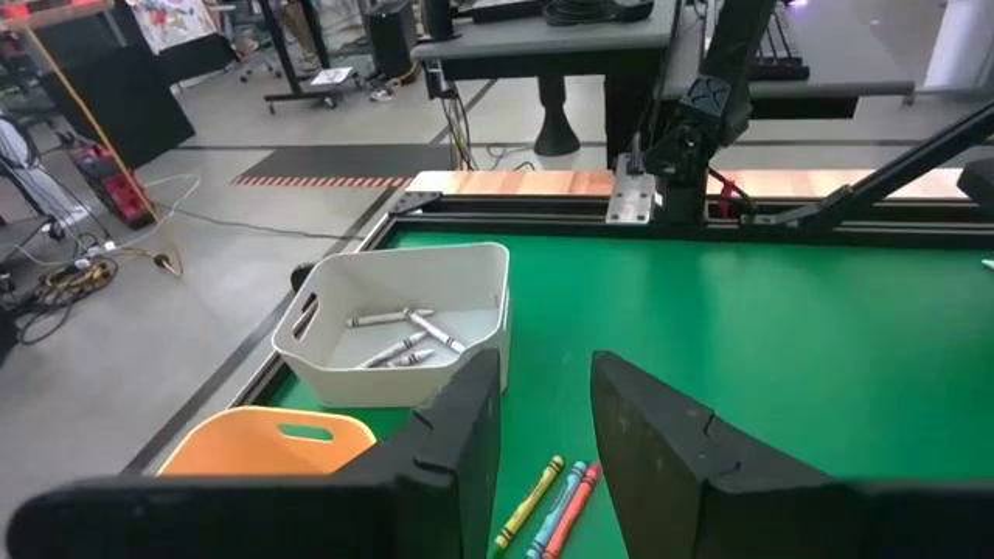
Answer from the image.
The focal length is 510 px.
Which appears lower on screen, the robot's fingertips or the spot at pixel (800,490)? The spot at pixel (800,490).
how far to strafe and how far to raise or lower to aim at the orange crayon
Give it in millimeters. right: 45 and down: 203
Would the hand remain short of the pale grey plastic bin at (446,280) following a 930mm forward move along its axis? No.
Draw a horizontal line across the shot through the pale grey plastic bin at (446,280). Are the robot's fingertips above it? No.
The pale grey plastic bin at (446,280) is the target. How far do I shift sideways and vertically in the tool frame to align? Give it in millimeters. left: 67 and down: 115
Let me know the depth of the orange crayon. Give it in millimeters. 350
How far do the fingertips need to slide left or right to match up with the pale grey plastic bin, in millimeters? left: 67
